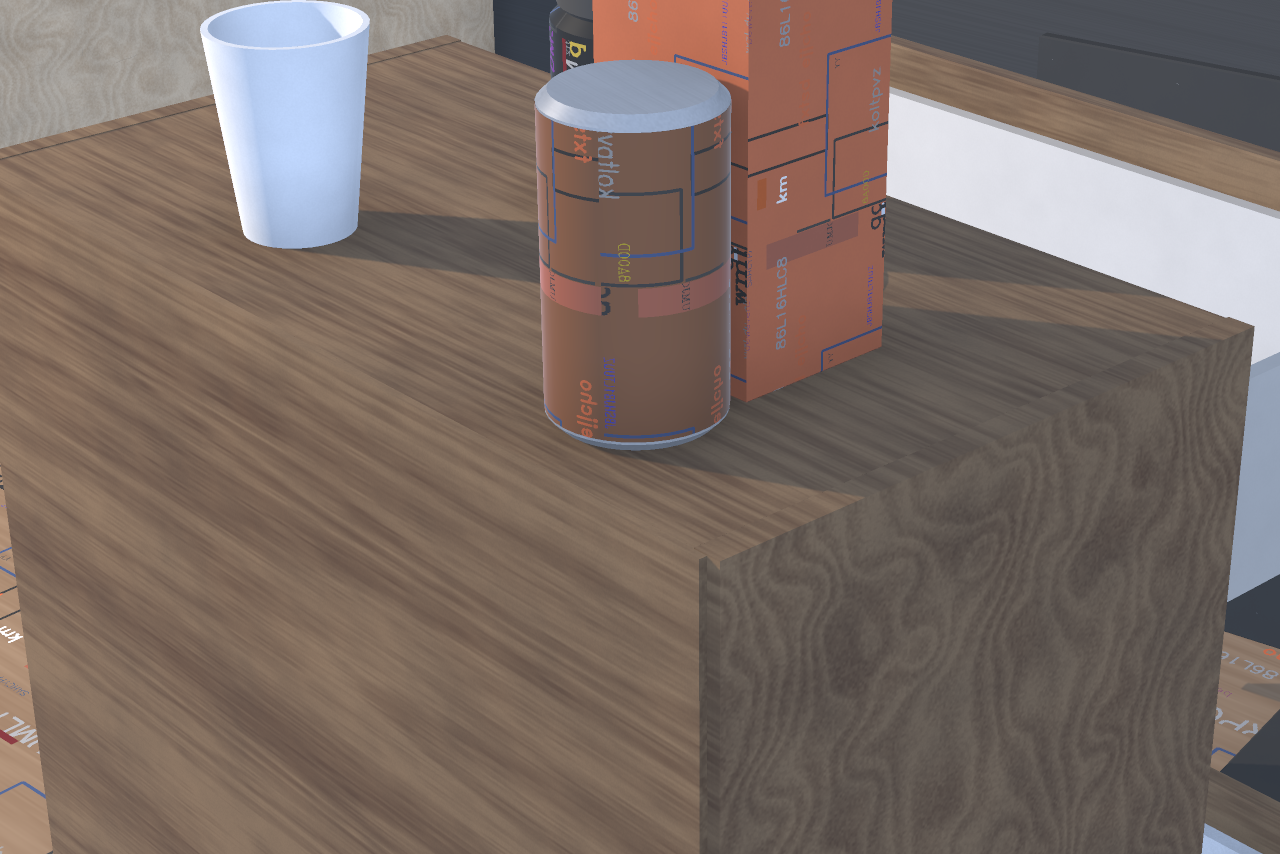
Can you tell how far the cup seen at <291, 116> is from the camera (inches)?

40.4

Now find how far the can seen at <635, 252> is from the cup seen at <291, 116>. Measure in inches.

9.2

Work out how much farther pixel <65, 327> lies from the camera than the can seen at <635, 252> does. Measure in inches.

10.7

What's the distance from my viewpoint to pixel <1126, 294> (inches)?

39.5

what's the real distance pixel <1126, 294> to pixel <760, 427>
Measure in inches.

7.4

which one closer to camera, pixel <151, 830> or pixel <983, 55>?

pixel <151, 830>

Give the depth of pixel <669, 72> relative to the camera. Measure in inches.

34.3

